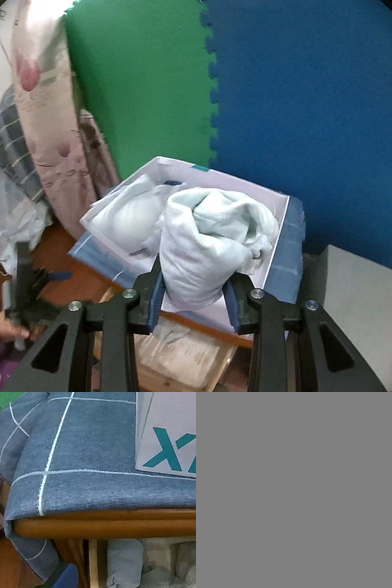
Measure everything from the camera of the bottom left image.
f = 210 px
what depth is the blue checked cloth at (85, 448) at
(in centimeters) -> 17.6 centimeters, roughly.
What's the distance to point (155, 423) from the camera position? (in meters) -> 0.129 meters, roughly.
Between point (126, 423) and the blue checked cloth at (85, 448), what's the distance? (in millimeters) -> I'd say 58 millimeters.
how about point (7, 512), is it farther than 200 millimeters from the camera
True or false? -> False.
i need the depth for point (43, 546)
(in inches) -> Its depth is about 9.0 inches.
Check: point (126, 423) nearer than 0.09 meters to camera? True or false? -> False.
